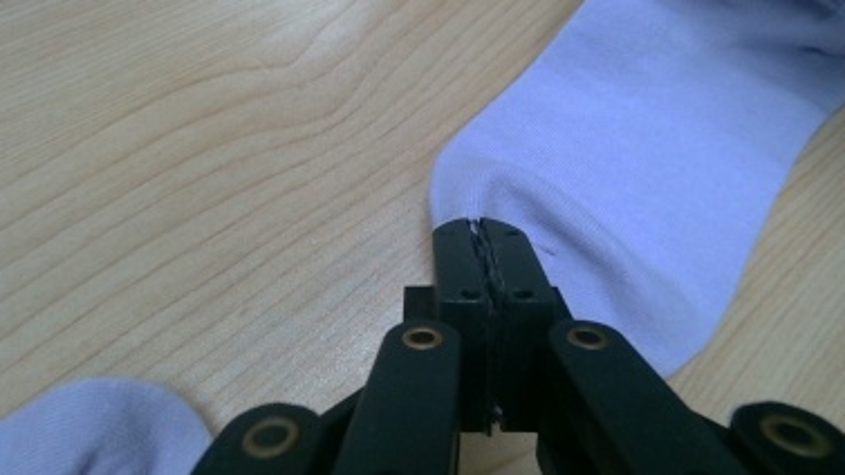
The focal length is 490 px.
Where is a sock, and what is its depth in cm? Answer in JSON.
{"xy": [630, 151], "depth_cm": 13.3}
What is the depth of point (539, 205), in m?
0.11
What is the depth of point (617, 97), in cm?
14.7
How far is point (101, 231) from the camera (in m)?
0.12
